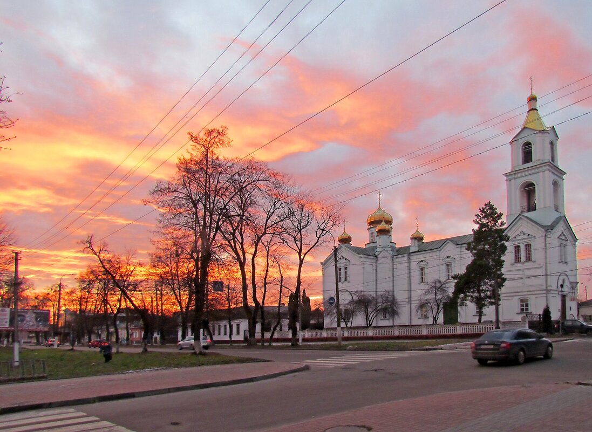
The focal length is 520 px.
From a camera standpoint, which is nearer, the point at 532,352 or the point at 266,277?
the point at 532,352

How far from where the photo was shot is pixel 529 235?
59781 mm

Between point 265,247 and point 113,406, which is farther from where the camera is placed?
point 265,247

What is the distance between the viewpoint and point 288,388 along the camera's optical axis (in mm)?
14930

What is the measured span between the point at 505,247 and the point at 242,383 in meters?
41.6

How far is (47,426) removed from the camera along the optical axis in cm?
1011

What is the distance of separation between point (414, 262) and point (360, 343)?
117ft

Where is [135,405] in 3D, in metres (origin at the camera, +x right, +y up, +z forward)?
(-3.97, -4.69, 12.76)

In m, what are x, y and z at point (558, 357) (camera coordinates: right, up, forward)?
(10.74, -5.81, 21.16)

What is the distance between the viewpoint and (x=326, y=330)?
6219 centimetres

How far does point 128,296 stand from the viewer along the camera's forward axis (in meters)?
40.2

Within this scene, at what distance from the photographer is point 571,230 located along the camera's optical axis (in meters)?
62.2

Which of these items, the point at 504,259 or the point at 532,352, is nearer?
the point at 532,352

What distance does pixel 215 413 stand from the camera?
11070 mm

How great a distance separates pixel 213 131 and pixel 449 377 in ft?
69.1

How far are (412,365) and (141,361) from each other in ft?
48.4

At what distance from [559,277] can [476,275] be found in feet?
42.7

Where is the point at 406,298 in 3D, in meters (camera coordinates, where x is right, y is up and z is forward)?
(16.17, -12.07, 75.50)

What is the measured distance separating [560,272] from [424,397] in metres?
53.6

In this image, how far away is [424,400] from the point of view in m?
11.0

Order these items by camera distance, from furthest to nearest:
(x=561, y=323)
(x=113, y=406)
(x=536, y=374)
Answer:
(x=561, y=323) → (x=536, y=374) → (x=113, y=406)

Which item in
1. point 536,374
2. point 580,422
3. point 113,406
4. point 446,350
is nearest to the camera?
point 580,422

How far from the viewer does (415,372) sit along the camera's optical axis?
57.9 ft
